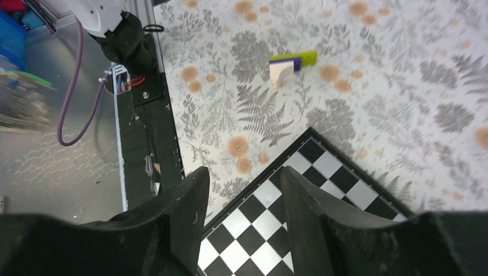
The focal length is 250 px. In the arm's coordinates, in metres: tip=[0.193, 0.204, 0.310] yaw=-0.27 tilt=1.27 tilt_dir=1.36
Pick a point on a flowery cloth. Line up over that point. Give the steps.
Flowery cloth: at (390, 96)
Spot straight below the gripper: (275, 216)
Error right in the image ≈ 0.225 m
Error up in the image ≈ 0.216 m
Image right, in the arm's axes = (cos(yaw), sin(yaw)) = (cos(-0.27), sin(-0.27)) = (0.964, -0.267)
Image up, in the arm's axes = (-sin(yaw), cos(yaw)) = (0.267, 0.964)
Move = error right × image right + error up × image up = 0.225 × (0.964, -0.267) + 0.216 × (0.267, 0.964) = (0.275, 0.148) m
New position = tip + move = (0.193, 0.204) + (0.275, 0.148) = (0.468, 0.352) m
Distance to move = √(0.275² + 0.148²) = 0.312 m
Lined up to begin with (within 0.02 m)? 0.312 ≥ 0.02, so no
